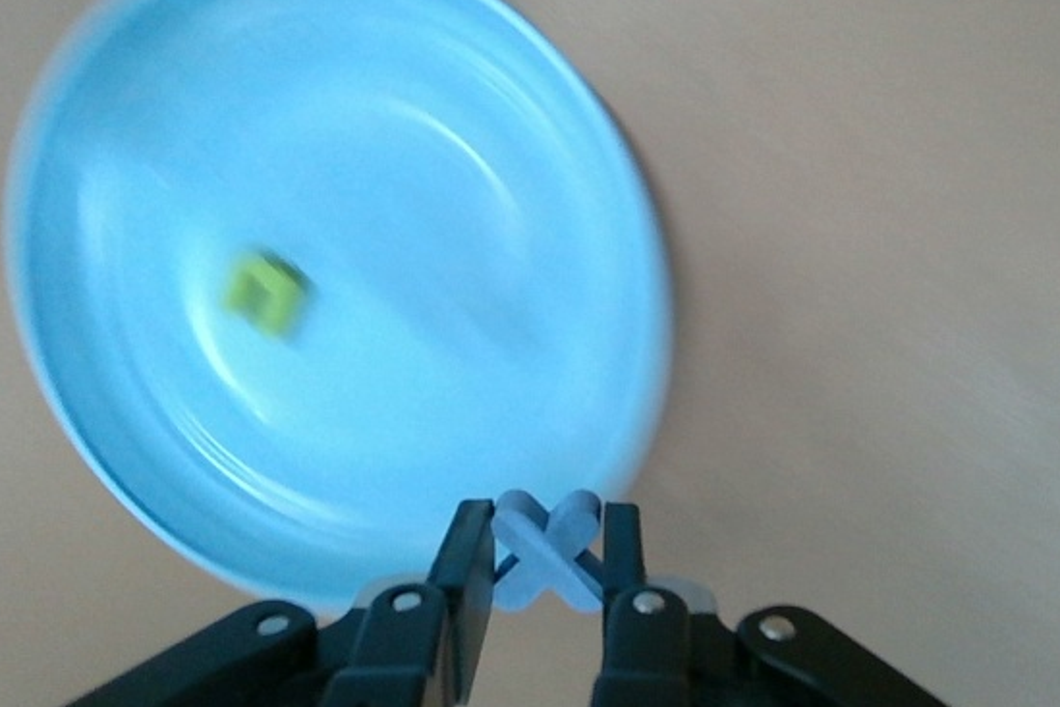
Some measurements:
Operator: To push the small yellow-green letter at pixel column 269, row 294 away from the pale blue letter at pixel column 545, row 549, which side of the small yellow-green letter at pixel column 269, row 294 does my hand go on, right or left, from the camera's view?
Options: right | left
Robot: right
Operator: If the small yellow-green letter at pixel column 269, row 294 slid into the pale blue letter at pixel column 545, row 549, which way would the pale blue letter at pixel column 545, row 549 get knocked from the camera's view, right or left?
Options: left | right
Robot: right
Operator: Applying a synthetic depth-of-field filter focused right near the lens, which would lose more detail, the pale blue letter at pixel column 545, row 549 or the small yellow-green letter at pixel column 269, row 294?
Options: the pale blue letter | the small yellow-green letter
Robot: the small yellow-green letter
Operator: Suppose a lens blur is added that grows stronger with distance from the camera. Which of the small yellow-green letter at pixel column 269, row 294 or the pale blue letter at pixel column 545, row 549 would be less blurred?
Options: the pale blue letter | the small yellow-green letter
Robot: the pale blue letter
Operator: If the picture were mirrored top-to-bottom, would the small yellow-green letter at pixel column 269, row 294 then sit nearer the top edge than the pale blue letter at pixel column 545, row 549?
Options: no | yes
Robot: no
